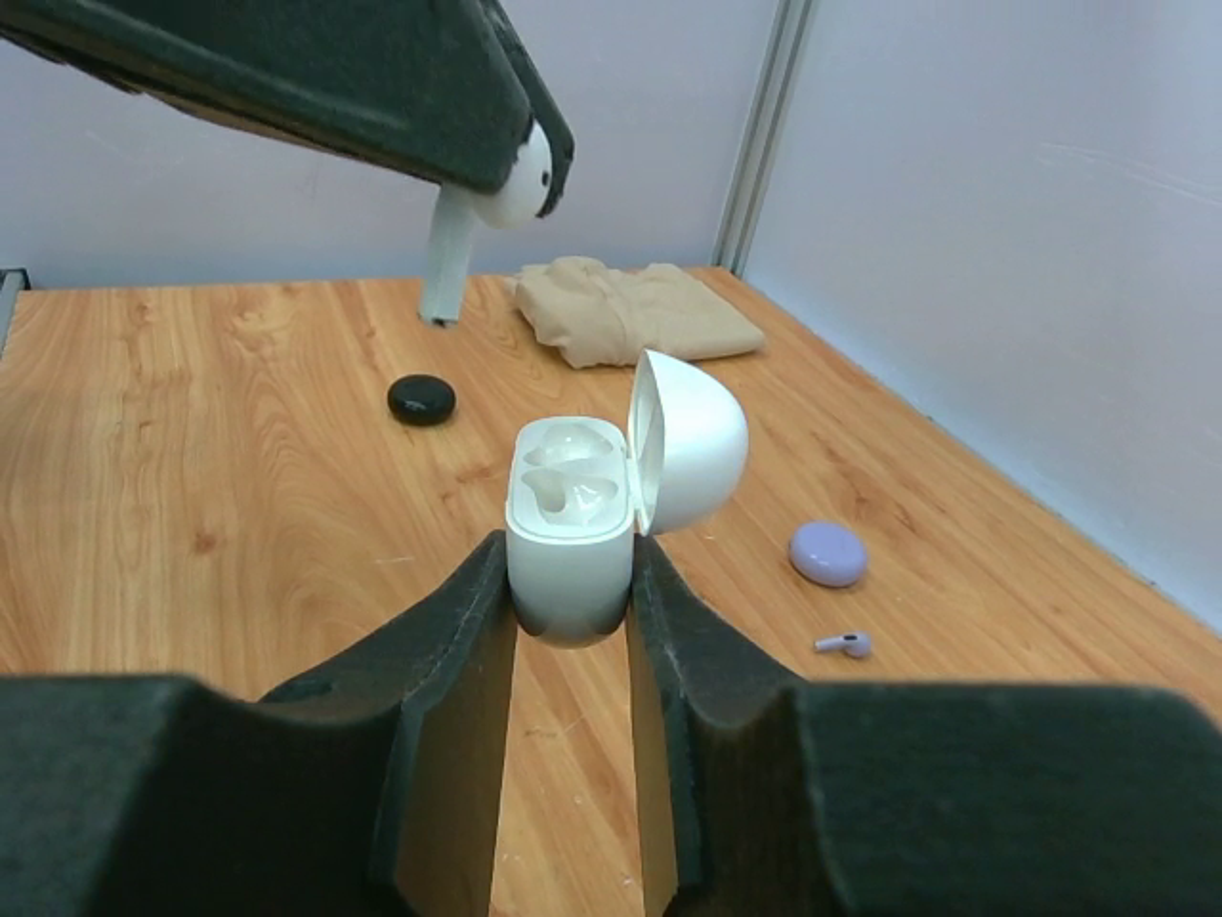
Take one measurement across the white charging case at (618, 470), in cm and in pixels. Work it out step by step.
True span ≈ 4.8 cm
Edge pixels: (512, 592), (705, 372)
Span in pixels = sqrt((705 - 512)^2 + (592 - 372)^2) = 293 px
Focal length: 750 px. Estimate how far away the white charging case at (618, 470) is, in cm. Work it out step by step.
Distance = focal length * true span / span in pixels = 750 * 4.8 / 293 = 12.3 cm
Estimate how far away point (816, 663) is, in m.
0.418
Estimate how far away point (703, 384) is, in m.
0.122
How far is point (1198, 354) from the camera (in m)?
0.511
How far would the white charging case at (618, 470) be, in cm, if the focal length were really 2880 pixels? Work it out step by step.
Distance = focal length * true span / span in pixels = 2880 * 4.8 / 293 = 47.2 cm
